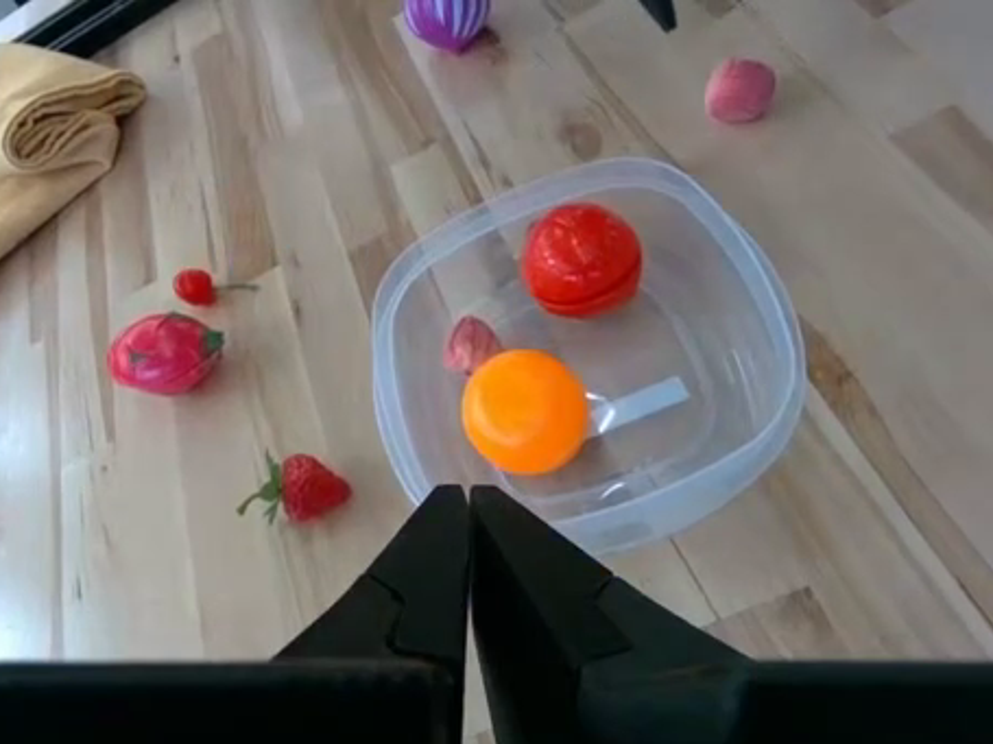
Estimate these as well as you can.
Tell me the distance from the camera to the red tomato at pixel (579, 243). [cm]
31.0 cm

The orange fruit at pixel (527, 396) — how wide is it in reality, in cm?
5.1 cm

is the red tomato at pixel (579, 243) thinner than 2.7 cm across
no

